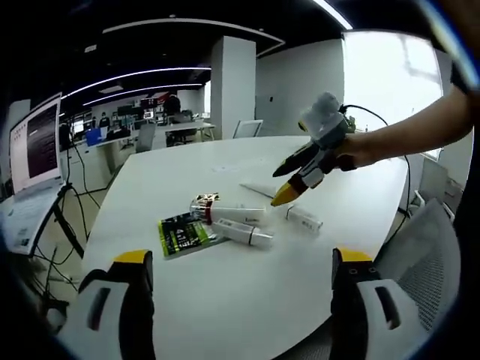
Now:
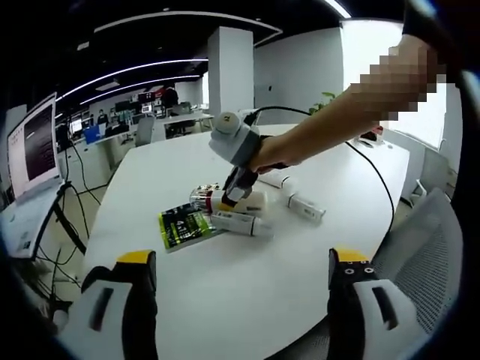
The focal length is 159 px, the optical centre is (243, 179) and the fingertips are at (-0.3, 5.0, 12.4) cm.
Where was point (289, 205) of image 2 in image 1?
[287, 217]
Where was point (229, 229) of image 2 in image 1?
[228, 236]
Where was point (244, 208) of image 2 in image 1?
[243, 218]
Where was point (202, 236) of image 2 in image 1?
[202, 245]
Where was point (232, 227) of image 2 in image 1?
[232, 235]
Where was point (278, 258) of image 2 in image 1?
[277, 267]
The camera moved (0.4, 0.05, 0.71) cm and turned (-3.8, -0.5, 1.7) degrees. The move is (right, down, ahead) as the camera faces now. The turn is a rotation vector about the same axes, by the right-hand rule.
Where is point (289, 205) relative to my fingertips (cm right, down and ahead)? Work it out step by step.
Match in image 1: (287, 217)
Lens distortion: small
With the camera's turn undone = (287, 217) rotated by (3.8, 0.5, -1.7) degrees = (289, 205)
Shift in x = 289 - 289 = 0 px, too small to triangulate
Estimated depth ~ 35.2 cm
Right of the camera ~ 10.5 cm
Down from the camera ~ 5.9 cm
Offset = (right, down, depth) - fingertips = (10.5, 5.9, 35.2) - (-0.3, 5.0, 12.4) = (10.8, 0.9, 22.8) cm
Would closing now pinch that exact spot? no
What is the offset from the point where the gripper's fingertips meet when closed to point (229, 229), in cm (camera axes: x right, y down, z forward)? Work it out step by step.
Match in image 1: (228, 236)
Lens distortion: small
With the camera's turn undone = (228, 236) rotated by (3.8, 0.5, -1.7) degrees = (231, 225)
Shift in y = 225 - 229 = -4 px, too small to triangulate
Estimated depth ~ 28.9 cm
Right of the camera ~ -2.7 cm
Down from the camera ~ 9.4 cm
Offset = (right, down, depth) - fingertips = (-2.7, 9.4, 28.9) - (-0.3, 5.0, 12.4) = (-2.4, 4.4, 16.5) cm
Would closing now pinch that exact spot? no
